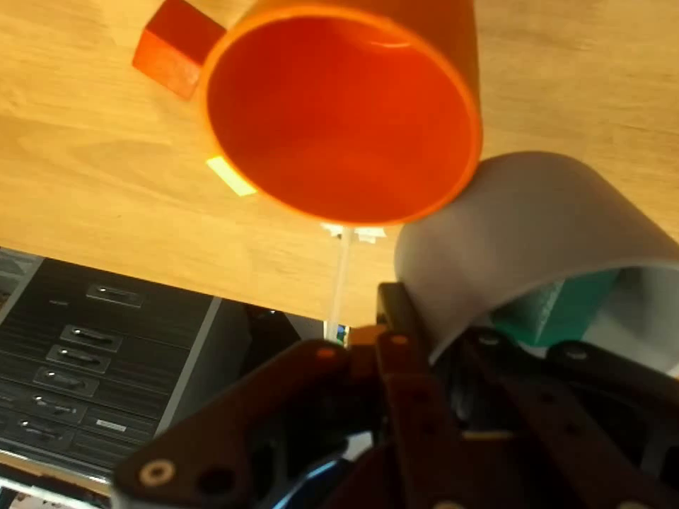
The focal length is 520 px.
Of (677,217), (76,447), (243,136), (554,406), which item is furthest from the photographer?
(76,447)

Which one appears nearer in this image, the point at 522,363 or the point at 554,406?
the point at 554,406

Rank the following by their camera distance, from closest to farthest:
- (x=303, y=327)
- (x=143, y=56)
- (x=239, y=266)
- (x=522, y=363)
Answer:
(x=522, y=363)
(x=143, y=56)
(x=239, y=266)
(x=303, y=327)

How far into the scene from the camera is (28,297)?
1.64 m

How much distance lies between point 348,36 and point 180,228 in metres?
0.29

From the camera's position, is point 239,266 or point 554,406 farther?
point 239,266

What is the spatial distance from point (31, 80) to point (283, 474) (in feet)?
1.11

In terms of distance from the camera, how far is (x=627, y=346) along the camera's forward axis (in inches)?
6.82

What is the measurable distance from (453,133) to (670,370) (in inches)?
3.75

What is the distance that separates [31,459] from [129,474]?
156.8 cm

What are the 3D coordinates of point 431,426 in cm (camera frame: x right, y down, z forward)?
(1.6, 2.9, 8.9)

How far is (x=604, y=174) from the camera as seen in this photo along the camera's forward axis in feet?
0.95

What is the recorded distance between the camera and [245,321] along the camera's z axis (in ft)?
6.31

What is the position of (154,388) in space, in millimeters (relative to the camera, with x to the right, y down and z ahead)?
(-530, 384, 1462)

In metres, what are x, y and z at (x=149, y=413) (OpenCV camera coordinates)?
(-0.529, 0.444, 1.419)

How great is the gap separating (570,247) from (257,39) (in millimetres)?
103

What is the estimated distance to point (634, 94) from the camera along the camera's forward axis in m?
0.25

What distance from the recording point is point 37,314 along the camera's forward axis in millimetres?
1598

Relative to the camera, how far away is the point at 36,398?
1.44m

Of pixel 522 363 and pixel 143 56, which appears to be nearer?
pixel 522 363

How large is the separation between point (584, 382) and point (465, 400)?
2.7 centimetres

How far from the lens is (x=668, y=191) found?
0.29 meters

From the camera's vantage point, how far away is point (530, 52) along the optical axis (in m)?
0.24
